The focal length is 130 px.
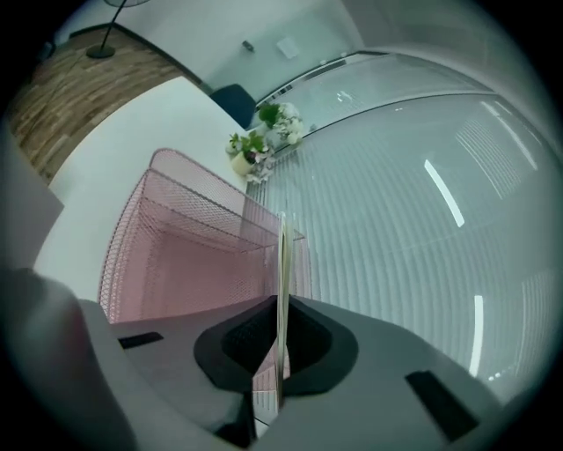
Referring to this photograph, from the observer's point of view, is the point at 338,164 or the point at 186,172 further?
the point at 338,164

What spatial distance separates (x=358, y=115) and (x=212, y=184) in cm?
65.7

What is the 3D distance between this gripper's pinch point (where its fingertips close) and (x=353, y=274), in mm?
251

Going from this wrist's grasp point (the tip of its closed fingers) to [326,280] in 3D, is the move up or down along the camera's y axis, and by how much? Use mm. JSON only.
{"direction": "down", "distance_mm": 83}

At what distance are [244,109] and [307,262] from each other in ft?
4.69

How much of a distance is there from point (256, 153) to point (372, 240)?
518mm

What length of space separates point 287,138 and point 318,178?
0.792ft

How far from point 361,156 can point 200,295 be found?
0.62m

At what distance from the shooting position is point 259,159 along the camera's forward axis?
0.52 metres

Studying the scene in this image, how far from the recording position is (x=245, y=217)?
0.24m

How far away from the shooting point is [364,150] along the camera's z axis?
0.37 m

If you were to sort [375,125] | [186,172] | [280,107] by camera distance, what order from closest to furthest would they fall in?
1. [186,172]
2. [375,125]
3. [280,107]

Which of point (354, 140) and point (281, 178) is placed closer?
point (354, 140)

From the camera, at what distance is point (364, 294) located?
0.809 ft

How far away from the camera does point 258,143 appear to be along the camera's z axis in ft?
1.68

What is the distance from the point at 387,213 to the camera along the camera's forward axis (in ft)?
0.90

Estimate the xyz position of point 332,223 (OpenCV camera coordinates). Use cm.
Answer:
(14.0, -0.7, 35.2)

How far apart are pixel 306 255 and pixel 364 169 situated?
31.0 centimetres

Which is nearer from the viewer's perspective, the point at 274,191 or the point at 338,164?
the point at 338,164

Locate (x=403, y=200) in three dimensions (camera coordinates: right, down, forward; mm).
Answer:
(306, -63, 260)

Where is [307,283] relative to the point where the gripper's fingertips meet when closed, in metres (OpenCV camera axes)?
(0.074, 0.093, 0.213)

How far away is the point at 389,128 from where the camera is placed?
335mm

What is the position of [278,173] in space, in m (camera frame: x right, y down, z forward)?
(-0.012, -0.229, 0.566)

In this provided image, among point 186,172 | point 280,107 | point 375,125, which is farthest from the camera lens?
point 280,107

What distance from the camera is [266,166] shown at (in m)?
0.57

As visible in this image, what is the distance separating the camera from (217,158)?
507mm

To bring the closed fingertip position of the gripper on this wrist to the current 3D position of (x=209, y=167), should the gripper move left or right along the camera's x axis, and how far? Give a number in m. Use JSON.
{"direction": "left", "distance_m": 0.274}
